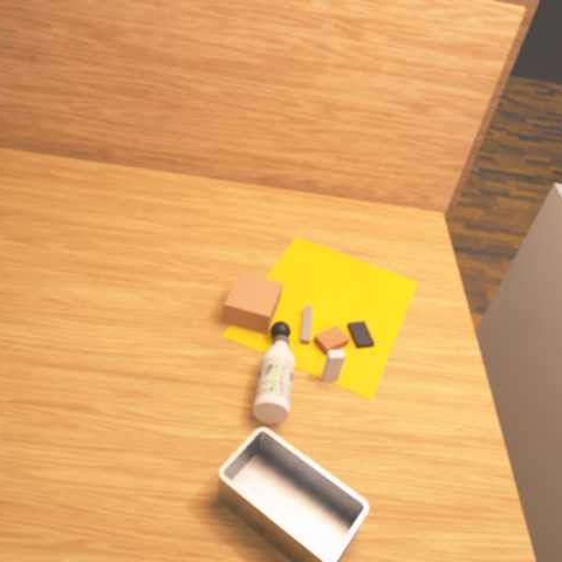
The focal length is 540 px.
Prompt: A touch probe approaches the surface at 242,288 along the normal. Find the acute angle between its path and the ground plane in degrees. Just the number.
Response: 90

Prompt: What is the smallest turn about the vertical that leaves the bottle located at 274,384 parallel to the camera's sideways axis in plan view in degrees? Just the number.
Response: 83

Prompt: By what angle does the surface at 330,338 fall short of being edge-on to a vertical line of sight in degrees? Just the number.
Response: 89

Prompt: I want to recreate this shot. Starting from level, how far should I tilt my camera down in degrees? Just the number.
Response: 42

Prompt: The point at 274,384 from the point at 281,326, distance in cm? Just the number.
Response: 15.4

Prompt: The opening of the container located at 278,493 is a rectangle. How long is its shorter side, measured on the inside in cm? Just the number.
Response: 9.2

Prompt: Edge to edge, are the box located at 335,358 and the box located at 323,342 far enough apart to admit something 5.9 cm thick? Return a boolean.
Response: false

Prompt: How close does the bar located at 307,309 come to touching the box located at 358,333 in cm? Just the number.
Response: 7.4

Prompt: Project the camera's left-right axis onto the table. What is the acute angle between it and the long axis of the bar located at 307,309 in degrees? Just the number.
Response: 84

